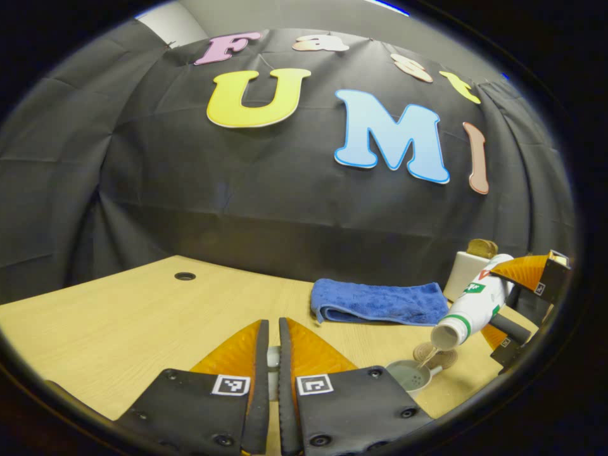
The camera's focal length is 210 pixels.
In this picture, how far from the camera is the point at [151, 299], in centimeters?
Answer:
Around 31 centimeters.
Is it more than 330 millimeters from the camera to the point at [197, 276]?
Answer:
yep
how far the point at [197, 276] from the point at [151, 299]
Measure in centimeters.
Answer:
I get 21 centimeters.
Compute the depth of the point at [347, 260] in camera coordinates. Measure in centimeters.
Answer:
That's 62 centimeters.
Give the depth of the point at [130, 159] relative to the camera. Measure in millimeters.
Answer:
Close to 552 millimeters.
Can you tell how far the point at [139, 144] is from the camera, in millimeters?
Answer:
Looks like 551 millimeters.
